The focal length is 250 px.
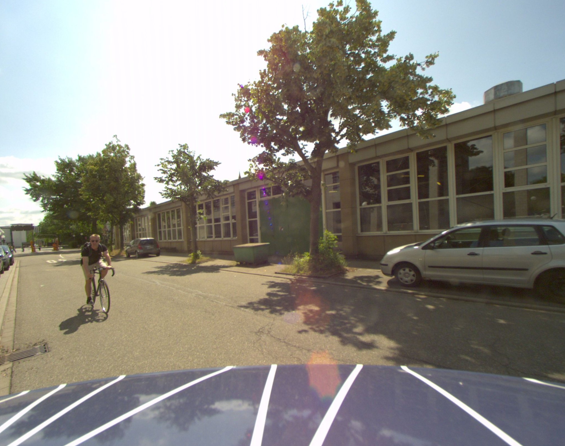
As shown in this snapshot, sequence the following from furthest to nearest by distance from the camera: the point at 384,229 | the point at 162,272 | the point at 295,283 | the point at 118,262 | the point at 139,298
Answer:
the point at 118,262, the point at 162,272, the point at 384,229, the point at 295,283, the point at 139,298

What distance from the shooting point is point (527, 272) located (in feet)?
14.9

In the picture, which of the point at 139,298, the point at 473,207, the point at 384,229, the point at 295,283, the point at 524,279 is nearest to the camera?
the point at 524,279

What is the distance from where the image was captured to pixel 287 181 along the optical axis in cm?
1005

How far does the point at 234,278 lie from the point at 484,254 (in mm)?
7340

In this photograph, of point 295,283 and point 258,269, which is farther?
point 258,269

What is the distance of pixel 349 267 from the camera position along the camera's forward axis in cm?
963

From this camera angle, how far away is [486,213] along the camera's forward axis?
8333 millimetres

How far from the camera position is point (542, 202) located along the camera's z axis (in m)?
7.47

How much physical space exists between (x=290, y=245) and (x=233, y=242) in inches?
205

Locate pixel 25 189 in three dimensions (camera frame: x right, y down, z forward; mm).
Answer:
(-44220, -5764, 42377)

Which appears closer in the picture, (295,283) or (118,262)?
(295,283)

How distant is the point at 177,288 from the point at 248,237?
29.1 feet

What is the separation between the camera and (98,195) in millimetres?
22647

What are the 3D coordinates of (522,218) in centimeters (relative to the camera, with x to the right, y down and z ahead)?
(709, -13, 775)

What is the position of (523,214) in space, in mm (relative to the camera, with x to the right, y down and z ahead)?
(7072, -225, 7730)

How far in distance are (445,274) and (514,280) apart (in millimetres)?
1058

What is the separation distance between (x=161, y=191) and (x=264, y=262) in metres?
8.28

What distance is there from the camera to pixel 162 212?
26251 mm

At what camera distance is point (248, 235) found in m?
16.5

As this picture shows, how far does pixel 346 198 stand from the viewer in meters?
11.1

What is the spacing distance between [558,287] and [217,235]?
19940 millimetres

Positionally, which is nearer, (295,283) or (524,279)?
(524,279)
